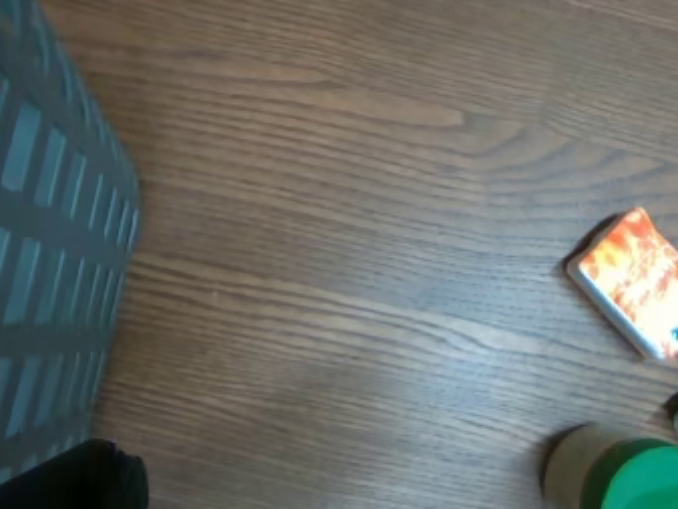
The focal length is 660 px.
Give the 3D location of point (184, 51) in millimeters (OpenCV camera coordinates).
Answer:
(-88, -118, 397)

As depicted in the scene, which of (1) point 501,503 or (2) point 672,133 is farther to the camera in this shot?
(2) point 672,133

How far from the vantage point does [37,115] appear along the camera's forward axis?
0.21 metres

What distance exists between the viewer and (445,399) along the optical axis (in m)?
0.37

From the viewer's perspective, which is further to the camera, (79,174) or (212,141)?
(212,141)

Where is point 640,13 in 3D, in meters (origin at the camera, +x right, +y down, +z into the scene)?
(0.195, -0.157, 0.397)

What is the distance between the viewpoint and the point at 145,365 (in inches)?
14.65

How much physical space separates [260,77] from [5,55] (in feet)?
0.73

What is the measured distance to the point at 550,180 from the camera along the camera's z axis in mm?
382

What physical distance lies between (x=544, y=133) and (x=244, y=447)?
25.1 centimetres

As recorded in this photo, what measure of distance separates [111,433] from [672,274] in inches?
12.48

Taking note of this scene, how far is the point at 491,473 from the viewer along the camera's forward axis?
0.36 meters

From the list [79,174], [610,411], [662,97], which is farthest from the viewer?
[662,97]

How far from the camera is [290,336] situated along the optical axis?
373 millimetres

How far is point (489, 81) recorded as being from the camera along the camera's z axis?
39.2cm

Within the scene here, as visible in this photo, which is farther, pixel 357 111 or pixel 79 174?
pixel 357 111

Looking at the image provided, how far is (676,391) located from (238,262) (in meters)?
0.27

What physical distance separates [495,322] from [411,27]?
0.19 m

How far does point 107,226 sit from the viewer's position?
0.998ft

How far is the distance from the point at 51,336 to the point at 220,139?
0.17 meters

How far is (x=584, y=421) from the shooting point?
14.26 inches

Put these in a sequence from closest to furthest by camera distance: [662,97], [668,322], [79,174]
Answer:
[79,174], [668,322], [662,97]

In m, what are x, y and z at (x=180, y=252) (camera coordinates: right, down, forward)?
(-0.086, -0.001, 0.380)
